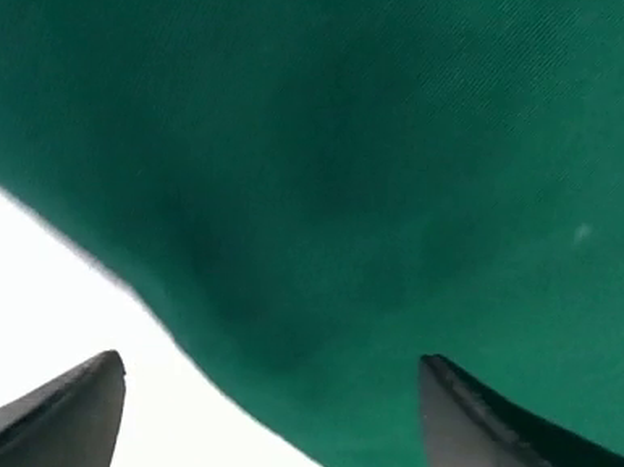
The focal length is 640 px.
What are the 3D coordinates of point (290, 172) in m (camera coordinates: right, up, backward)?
(-0.005, 0.013, -0.134)

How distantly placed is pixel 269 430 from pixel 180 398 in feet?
0.10

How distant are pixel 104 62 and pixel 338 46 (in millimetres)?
42

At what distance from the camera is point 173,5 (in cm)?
11.0

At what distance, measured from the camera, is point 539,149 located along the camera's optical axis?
13.6 centimetres

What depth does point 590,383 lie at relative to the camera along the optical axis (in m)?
0.19

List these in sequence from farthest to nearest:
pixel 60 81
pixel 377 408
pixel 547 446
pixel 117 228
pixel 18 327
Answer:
pixel 377 408 > pixel 18 327 > pixel 117 228 > pixel 60 81 > pixel 547 446

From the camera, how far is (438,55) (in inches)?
4.74

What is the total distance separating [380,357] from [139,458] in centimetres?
9.1

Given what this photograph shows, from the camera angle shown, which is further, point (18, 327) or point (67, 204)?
point (18, 327)

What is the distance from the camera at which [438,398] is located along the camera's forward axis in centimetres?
12.6

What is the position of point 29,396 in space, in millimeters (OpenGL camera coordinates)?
(-49, -28, -107)

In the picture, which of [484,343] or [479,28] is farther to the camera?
[484,343]

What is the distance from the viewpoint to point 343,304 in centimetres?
16.2

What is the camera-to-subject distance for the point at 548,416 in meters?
0.20

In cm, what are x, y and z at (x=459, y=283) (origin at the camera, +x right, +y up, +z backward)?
(3.7, -1.3, -16.0)

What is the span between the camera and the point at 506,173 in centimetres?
13.9

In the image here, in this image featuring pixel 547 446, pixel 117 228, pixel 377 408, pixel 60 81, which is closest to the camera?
pixel 547 446

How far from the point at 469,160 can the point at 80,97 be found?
79 mm

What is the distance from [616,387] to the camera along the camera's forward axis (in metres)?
0.20

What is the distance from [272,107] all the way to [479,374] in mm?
106

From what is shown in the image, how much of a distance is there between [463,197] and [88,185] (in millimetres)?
80

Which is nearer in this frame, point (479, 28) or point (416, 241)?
point (479, 28)
